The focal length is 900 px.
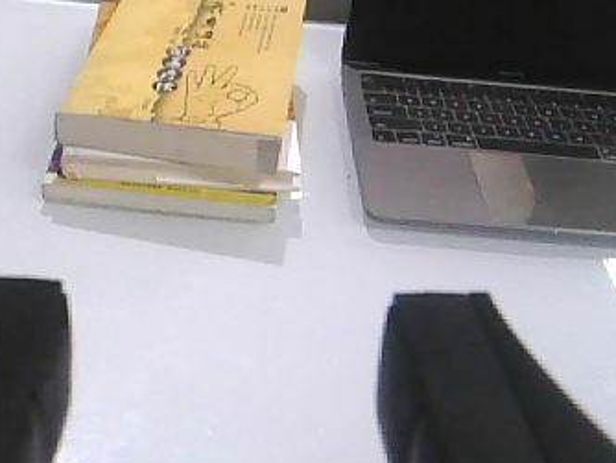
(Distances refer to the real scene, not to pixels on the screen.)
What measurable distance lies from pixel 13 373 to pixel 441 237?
532mm

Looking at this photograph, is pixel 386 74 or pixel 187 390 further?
pixel 386 74

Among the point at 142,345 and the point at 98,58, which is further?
the point at 98,58

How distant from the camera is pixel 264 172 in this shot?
578 mm

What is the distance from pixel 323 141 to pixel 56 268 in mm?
237

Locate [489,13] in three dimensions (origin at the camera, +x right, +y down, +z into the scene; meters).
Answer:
(0.151, -0.180, 0.750)

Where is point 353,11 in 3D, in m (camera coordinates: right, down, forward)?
(0.038, -0.181, 0.739)

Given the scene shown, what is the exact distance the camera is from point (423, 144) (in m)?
0.679

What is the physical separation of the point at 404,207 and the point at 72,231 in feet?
0.722

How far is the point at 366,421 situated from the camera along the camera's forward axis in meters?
0.486

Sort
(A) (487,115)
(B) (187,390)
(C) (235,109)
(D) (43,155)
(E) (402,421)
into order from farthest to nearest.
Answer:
(A) (487,115)
(D) (43,155)
(C) (235,109)
(B) (187,390)
(E) (402,421)

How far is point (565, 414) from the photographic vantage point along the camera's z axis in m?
0.092

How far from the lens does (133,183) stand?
580 millimetres

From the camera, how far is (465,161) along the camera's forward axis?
670 millimetres

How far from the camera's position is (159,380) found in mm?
484

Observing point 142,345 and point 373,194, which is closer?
point 142,345

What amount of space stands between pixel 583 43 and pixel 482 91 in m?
0.097

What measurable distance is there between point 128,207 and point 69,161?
49mm

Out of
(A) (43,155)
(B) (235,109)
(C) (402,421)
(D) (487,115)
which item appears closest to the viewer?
(C) (402,421)

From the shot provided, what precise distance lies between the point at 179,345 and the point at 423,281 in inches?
6.38

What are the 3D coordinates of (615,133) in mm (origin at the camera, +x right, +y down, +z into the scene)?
(241, -78, 733)

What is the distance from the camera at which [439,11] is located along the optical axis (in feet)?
2.447

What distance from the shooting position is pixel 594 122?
74.2 cm
